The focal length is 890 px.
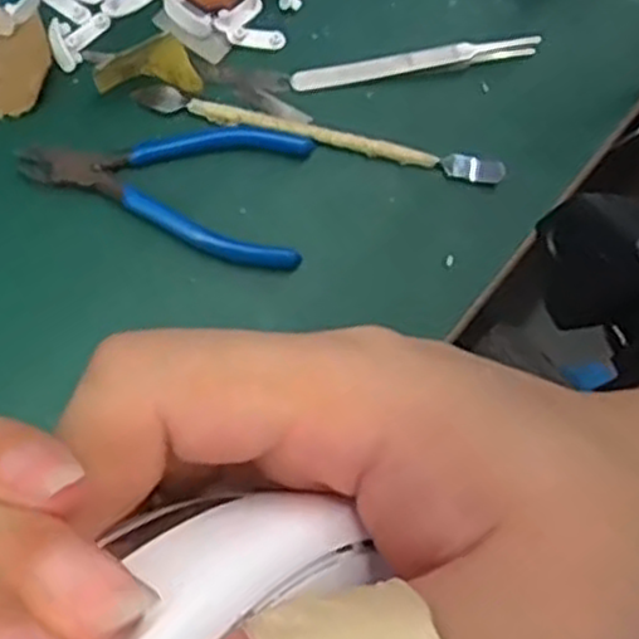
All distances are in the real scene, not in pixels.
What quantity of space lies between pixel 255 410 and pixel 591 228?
123 mm

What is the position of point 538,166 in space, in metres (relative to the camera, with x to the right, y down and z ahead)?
(0.098, -0.069, 0.408)

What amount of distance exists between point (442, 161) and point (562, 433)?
25.1 cm

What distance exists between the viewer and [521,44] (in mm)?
408

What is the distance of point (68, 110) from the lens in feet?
1.24

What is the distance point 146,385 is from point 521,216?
28.4 cm

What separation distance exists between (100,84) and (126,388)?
0.27 meters

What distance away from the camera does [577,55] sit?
42.0 centimetres

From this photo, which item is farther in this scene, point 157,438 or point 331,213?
point 331,213

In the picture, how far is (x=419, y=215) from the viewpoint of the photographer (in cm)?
39.4

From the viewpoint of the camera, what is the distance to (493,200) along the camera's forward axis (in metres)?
0.40

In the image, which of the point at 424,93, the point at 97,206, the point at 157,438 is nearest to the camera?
the point at 157,438

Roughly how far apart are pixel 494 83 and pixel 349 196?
88mm

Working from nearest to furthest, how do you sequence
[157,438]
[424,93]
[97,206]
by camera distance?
1. [157,438]
2. [97,206]
3. [424,93]

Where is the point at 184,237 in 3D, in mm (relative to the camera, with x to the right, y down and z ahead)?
(-57, -34, 368)

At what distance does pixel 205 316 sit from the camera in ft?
1.25

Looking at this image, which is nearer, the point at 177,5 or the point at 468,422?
the point at 468,422

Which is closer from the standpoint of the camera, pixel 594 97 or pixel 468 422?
pixel 468 422

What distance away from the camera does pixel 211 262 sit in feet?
1.24

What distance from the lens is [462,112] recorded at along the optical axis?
40.9cm

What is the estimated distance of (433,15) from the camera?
16.48 inches

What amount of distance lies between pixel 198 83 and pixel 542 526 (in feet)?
0.92

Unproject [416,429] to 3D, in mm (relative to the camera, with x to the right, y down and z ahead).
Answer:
(16, 18, 158)
